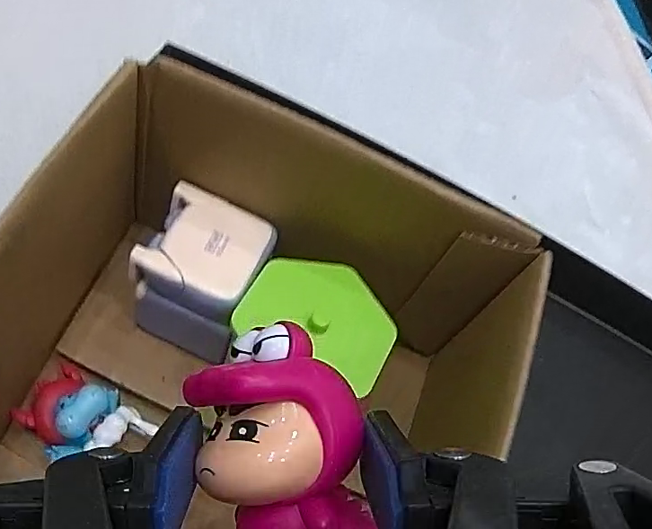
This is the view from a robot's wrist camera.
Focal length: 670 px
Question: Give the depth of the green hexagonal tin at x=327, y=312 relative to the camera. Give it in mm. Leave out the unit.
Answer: 226

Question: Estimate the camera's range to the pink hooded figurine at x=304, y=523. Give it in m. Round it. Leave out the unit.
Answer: 0.12

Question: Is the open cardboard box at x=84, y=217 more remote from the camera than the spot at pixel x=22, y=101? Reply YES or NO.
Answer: NO

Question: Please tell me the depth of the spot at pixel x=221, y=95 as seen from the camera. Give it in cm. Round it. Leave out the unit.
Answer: 21

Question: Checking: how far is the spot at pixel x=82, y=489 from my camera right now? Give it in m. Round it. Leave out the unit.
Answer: 0.08

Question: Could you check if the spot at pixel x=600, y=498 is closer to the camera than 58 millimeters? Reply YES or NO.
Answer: NO

